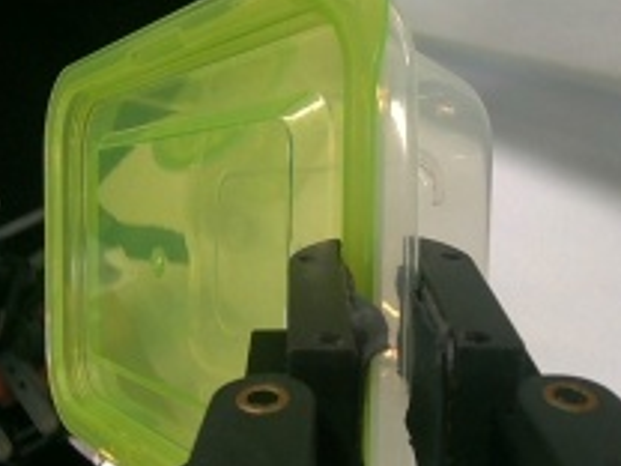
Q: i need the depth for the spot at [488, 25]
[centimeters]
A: 33.4 cm.
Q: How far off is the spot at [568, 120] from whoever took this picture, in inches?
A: 11.3 in.
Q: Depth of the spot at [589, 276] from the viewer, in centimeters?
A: 24.2 cm.
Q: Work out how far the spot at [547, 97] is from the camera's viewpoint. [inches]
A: 11.9 in.
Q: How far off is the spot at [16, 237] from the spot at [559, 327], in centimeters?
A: 26.6 cm.
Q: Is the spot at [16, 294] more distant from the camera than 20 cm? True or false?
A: True.
